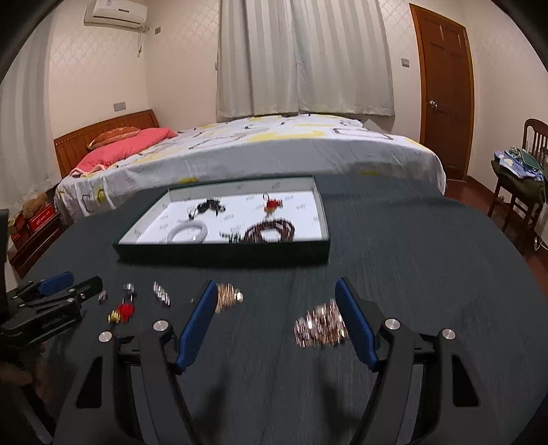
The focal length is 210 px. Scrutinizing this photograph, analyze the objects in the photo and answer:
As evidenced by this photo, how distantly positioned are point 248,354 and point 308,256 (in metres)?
0.13

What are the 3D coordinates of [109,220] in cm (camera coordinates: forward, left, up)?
(41.8, 43.8, 2.5)

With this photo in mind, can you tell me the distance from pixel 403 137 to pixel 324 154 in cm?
40.2

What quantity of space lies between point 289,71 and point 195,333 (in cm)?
199.0

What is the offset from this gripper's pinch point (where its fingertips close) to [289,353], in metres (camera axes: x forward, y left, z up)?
(0.026, -0.009, -0.068)

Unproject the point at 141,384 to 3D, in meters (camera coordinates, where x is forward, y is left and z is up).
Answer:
(0.123, 0.125, -0.142)

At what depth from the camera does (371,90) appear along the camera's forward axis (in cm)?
144.2

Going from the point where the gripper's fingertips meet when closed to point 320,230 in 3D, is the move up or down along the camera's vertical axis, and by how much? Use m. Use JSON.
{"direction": "up", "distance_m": 0.037}

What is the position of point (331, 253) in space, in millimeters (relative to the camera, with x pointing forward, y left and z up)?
(256, -68, -29)

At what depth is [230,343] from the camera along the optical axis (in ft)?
0.55

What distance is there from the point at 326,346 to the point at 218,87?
2182 mm

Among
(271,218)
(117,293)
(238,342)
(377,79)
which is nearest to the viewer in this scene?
(238,342)

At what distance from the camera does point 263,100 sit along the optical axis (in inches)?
64.63

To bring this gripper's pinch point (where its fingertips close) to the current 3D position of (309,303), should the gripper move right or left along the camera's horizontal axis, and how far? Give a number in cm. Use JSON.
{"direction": "right", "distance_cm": 3.1}

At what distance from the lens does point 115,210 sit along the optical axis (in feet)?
1.55

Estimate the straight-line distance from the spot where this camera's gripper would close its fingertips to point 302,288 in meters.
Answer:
0.09

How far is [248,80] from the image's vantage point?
156.8cm

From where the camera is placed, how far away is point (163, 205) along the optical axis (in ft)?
1.35

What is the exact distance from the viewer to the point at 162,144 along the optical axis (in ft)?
3.85

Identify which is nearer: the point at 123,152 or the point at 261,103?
the point at 123,152

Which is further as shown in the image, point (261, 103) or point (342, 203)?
point (261, 103)

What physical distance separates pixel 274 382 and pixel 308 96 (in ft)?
6.50

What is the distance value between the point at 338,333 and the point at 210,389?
0.12 m

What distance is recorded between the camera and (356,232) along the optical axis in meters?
0.29

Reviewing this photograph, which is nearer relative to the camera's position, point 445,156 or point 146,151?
point 146,151

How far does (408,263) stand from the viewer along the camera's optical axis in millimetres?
222

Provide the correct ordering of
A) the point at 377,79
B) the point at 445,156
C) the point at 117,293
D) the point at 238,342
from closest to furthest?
the point at 238,342, the point at 117,293, the point at 377,79, the point at 445,156
